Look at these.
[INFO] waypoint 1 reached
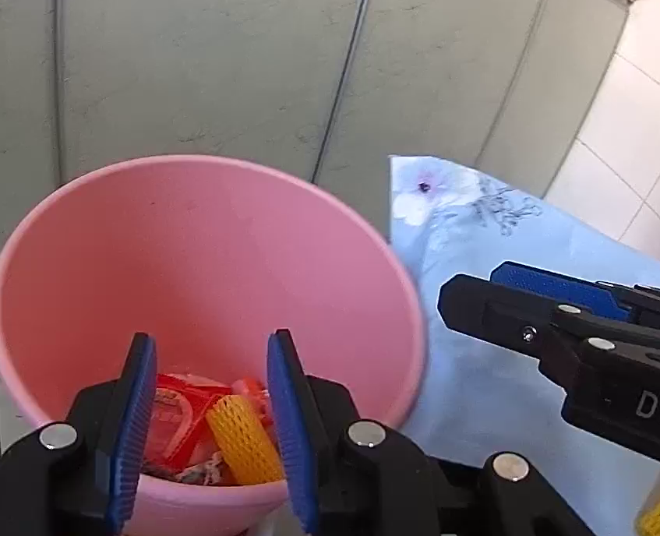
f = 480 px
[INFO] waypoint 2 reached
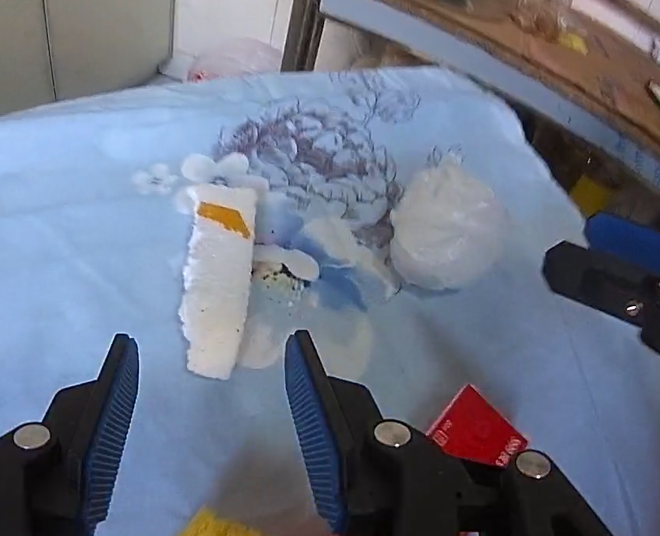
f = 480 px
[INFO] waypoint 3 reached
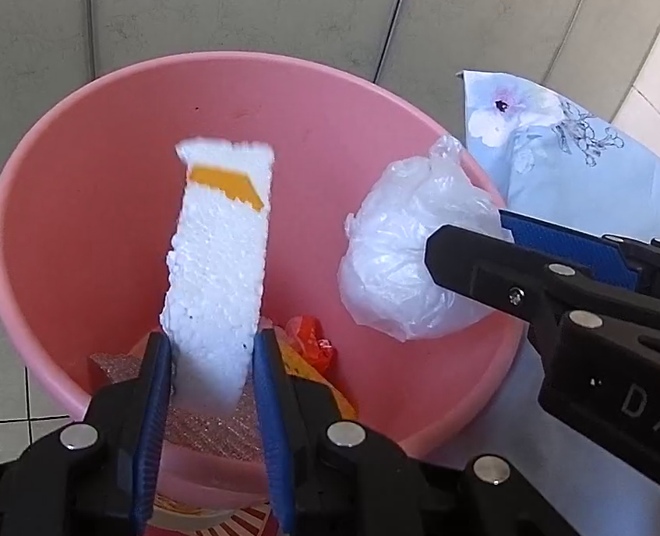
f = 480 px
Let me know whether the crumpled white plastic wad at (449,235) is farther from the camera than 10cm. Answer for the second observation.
Yes.

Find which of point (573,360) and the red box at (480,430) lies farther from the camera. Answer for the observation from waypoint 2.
Farther: point (573,360)

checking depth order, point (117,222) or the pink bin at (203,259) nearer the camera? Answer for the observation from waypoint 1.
Point (117,222) sits closer.

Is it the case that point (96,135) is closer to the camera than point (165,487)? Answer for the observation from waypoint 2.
No.

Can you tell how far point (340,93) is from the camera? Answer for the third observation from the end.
It's roughly 67.2cm from the lens.

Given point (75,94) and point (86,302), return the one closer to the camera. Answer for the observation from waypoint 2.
Going with point (86,302).

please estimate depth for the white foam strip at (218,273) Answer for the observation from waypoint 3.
12.8cm, roughly.

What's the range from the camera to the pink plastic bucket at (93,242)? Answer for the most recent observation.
23.5cm, roughly.

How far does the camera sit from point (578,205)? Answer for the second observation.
Close to 68.9cm.

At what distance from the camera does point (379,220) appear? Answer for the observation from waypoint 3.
Somewhere near 15.7cm.

